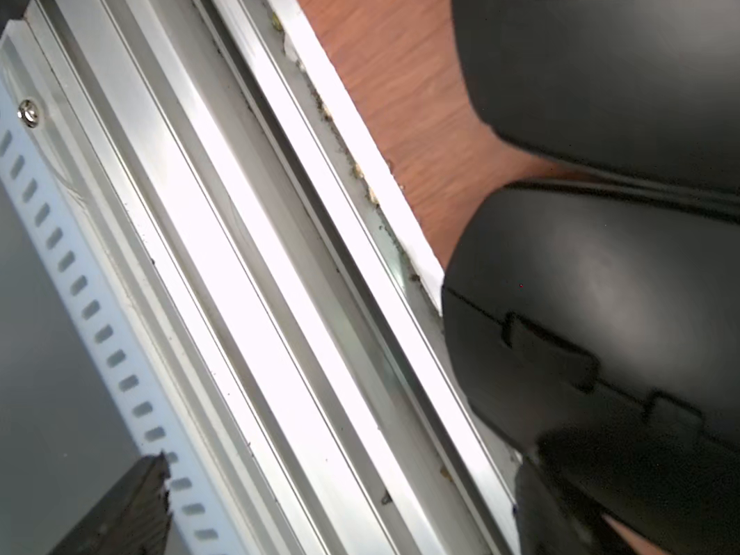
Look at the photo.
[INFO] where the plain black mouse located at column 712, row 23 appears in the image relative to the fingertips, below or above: above
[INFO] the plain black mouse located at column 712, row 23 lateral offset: right by 45mm
